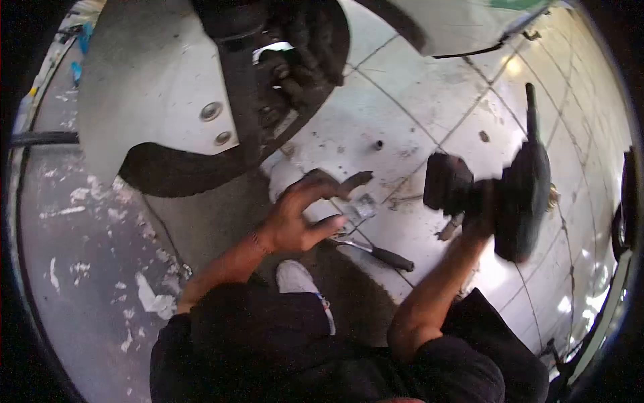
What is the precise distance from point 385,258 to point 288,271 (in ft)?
0.833

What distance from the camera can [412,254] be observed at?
480 mm

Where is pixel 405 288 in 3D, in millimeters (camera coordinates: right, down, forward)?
(229, 247, 502)

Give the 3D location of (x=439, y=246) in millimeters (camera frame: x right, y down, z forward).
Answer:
(306, 124, 471)

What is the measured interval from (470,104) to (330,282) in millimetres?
641

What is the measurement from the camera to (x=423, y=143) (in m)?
0.465

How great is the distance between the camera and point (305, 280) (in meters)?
0.506

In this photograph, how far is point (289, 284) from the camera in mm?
510

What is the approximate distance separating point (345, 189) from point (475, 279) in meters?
0.428

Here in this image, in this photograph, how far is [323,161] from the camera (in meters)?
0.508

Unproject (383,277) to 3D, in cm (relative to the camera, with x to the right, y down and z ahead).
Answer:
(16.3, 20.9, 50.9)

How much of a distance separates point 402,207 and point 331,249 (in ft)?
0.702

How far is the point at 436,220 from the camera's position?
476mm

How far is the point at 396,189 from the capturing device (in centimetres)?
48.6

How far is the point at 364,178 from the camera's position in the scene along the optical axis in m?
0.493

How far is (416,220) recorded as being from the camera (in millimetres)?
483
